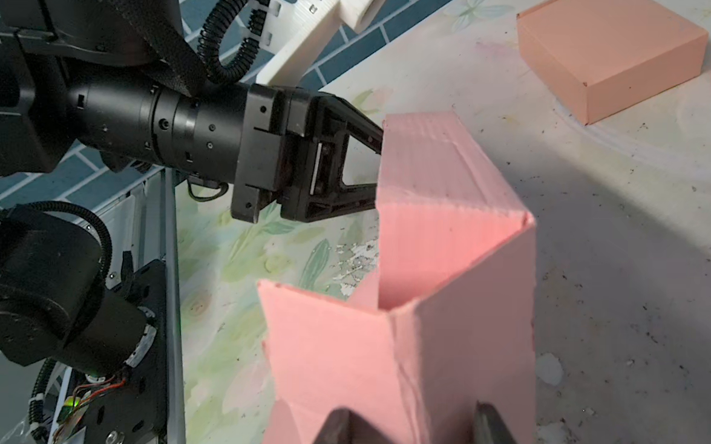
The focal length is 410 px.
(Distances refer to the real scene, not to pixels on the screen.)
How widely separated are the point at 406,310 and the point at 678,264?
10.35 inches

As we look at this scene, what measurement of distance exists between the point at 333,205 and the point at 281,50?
0.278ft

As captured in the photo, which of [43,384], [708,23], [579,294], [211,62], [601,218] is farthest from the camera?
[43,384]

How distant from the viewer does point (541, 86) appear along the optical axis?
398 millimetres

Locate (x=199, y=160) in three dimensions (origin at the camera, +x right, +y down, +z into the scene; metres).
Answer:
(-0.085, -0.033, 0.241)

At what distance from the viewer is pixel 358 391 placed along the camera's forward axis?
87 millimetres

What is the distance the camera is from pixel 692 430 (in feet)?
0.65

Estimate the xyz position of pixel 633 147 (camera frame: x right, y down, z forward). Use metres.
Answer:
(0.229, -0.057, 0.308)

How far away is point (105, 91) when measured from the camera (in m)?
0.23

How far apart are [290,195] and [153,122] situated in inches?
3.24

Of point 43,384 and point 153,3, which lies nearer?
point 153,3

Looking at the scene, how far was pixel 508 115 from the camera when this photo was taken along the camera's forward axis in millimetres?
395

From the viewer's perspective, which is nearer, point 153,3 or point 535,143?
point 153,3

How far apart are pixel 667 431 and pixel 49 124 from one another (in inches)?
14.09

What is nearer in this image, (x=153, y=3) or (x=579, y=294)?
(x=153, y=3)

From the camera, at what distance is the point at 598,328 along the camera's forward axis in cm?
24.7

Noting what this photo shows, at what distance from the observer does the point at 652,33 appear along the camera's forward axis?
0.31 meters

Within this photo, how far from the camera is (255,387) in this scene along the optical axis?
0.35 m

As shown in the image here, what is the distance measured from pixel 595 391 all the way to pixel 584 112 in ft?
0.72

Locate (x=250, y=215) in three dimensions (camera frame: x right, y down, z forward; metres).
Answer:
(-0.051, -0.004, 0.216)

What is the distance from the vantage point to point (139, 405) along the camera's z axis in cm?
38.0

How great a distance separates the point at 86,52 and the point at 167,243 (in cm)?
35.3

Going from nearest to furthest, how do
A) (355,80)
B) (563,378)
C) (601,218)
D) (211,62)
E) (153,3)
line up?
(153,3) < (211,62) < (563,378) < (601,218) < (355,80)
